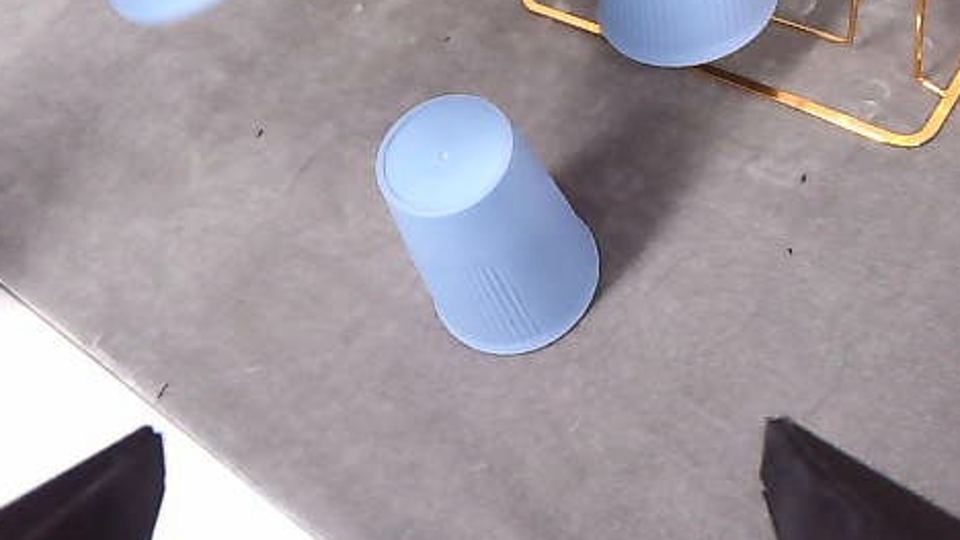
### Can the hand, opened 3 cm, get around the blue cup at column 503, row 255? (Y/N)
N

### Depth reading at the blue cup at column 503, row 255 in cm?
about 36.8 cm

